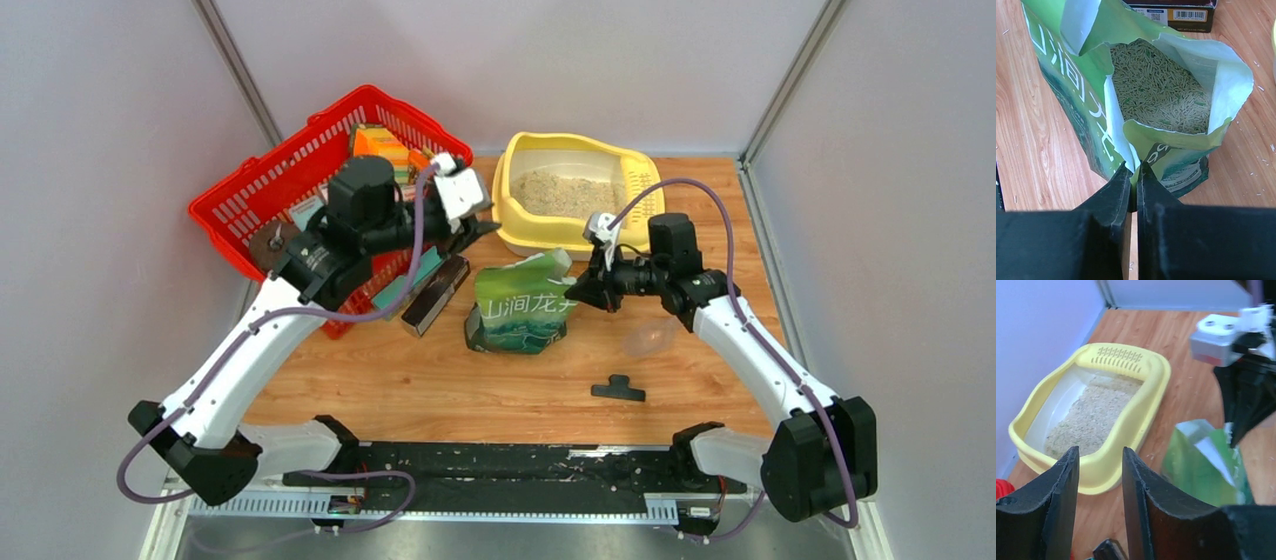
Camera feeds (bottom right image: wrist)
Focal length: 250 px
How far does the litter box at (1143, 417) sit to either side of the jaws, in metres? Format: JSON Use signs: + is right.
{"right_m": 0.081}

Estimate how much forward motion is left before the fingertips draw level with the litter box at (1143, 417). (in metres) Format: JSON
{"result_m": 0.245}

